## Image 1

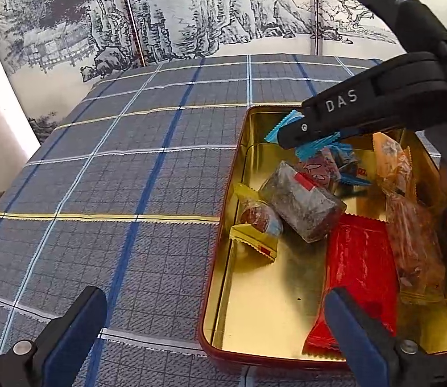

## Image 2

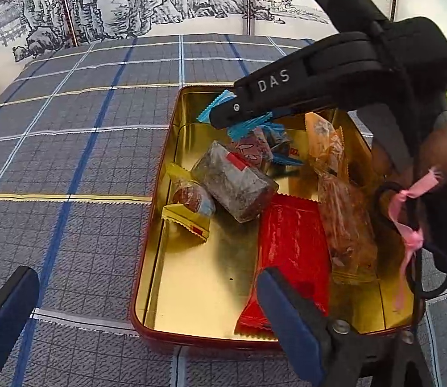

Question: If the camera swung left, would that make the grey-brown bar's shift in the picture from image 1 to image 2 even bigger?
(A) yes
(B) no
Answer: (B) no

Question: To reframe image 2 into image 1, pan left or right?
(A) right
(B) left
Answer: (B) left

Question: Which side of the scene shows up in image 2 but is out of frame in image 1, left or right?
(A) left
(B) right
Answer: (B) right

